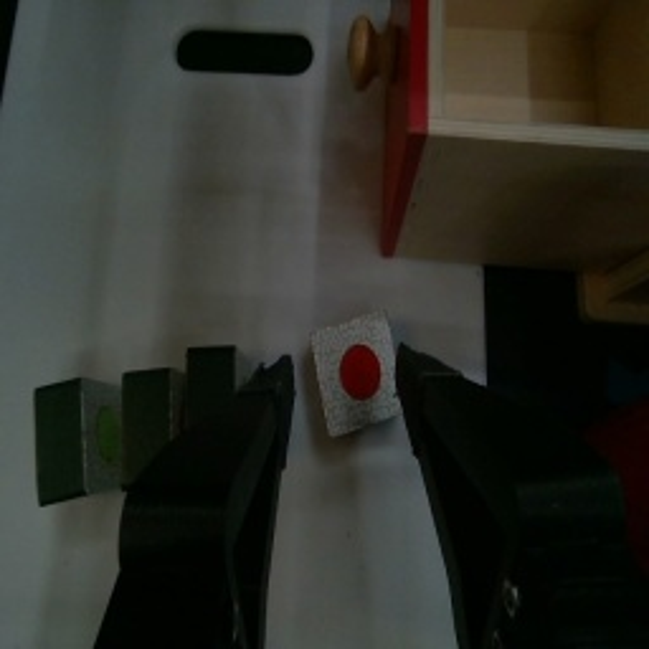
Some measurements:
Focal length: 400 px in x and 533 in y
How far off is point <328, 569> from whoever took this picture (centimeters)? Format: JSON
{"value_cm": 18.7}
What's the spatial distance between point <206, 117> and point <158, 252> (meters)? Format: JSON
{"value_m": 0.064}
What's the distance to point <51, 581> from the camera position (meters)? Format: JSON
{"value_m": 0.185}
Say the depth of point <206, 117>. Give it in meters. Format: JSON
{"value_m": 0.223}
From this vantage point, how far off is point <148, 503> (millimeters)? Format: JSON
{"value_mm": 71}
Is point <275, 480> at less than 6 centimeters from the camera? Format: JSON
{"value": false}
